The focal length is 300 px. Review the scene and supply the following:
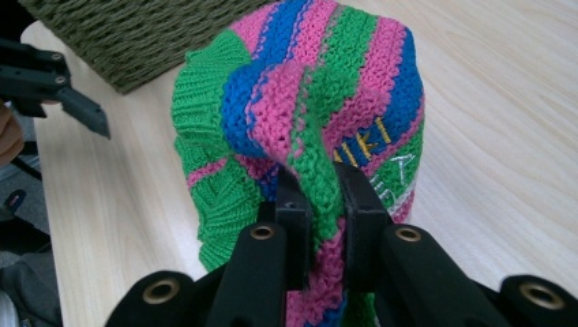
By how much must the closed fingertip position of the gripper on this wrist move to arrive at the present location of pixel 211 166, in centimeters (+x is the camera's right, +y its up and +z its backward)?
(-4.2, 0.5, -1.8)

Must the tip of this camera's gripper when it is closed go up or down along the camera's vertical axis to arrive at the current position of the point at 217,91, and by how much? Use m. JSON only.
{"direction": "up", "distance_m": 0.029}

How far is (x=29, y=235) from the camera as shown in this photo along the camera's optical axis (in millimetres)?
492

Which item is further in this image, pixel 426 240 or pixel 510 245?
pixel 510 245

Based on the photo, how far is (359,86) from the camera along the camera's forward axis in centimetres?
9.9

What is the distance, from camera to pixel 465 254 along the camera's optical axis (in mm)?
201

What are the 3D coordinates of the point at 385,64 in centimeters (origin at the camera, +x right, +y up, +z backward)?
(3.5, 3.6, -10.7)

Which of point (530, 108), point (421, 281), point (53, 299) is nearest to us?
point (421, 281)

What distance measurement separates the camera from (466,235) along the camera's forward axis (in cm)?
20.6

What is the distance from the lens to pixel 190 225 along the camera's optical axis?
250mm

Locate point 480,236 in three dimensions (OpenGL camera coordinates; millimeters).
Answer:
(133, -51, -203)

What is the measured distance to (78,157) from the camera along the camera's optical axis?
0.307 metres

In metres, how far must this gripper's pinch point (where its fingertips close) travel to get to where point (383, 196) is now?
0.031

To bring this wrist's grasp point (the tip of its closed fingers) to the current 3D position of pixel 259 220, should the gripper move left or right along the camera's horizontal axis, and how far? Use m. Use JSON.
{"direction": "left", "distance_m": 0.017}

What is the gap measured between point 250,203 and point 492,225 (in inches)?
7.19

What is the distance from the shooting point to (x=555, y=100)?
0.234 m

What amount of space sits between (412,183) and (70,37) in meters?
0.312

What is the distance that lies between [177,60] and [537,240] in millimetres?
360

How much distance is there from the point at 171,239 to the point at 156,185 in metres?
0.055

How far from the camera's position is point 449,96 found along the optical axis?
25.4 centimetres

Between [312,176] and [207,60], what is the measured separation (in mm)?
66

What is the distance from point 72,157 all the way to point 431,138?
13.75 inches

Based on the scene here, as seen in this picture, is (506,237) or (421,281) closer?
(421,281)

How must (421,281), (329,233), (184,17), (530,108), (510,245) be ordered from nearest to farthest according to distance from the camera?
(421,281) → (329,233) → (510,245) → (530,108) → (184,17)

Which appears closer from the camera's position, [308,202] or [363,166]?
[308,202]

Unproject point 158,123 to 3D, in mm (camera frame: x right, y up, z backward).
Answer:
(-134, 41, -305)

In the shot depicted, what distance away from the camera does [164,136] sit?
0.973 ft
